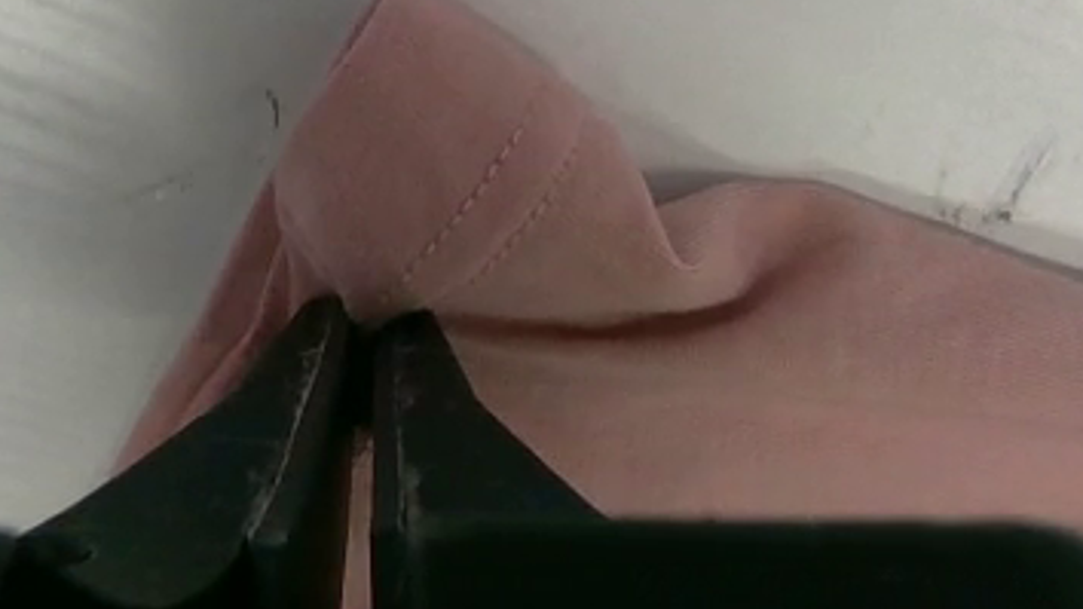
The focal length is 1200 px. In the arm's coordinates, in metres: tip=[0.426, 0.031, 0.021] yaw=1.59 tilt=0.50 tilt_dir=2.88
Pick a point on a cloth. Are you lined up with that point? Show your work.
Cloth: pixel (748, 347)
Going straight down, the gripper lands at: (366, 315)
Error right in the picture ≈ 0.051 m
Error up in the picture ≈ -0.008 m
Picture right, in the arm's axes = (cos(yaw), sin(yaw)) = (cos(1.59), sin(1.59)) = (-0.019, 1.000)
Picture up, in the arm's axes = (-sin(yaw), cos(yaw)) = (-1.000, -0.019)
Move = error right × picture right + error up × picture up = 0.051 × (-0.019, 1.000) + (-0.008) × (-1.000, -0.019) = (0.007, 0.051) m
Target = tip + move = (0.426, 0.031) + (0.007, 0.051) = (0.433, 0.082) m
Distance to move = √(0.007² + 0.051²) = 0.051 m
Lined up (within 0.02 m)? 0.051 ≥ 0.02, so no
